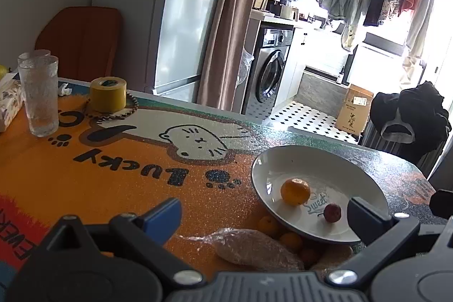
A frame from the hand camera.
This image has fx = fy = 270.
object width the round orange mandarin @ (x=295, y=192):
4.1 cm
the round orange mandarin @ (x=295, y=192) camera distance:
34.2 cm
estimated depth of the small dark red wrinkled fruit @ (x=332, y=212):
33.3 cm
